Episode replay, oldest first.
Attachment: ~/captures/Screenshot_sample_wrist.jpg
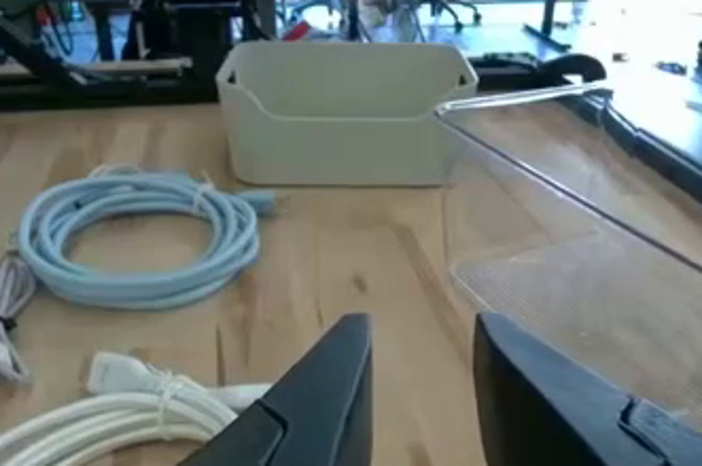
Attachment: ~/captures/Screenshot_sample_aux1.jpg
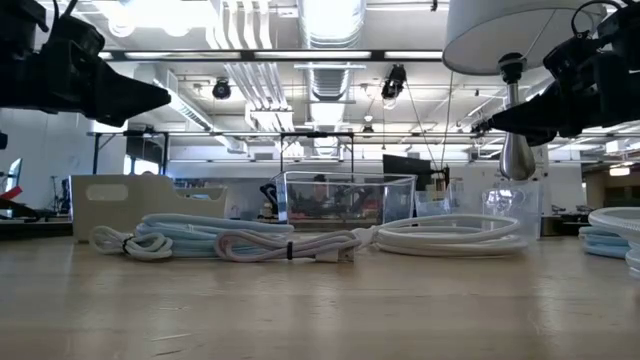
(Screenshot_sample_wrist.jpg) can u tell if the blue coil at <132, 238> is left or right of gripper left
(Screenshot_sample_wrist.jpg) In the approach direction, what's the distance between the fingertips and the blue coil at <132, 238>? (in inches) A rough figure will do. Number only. 13
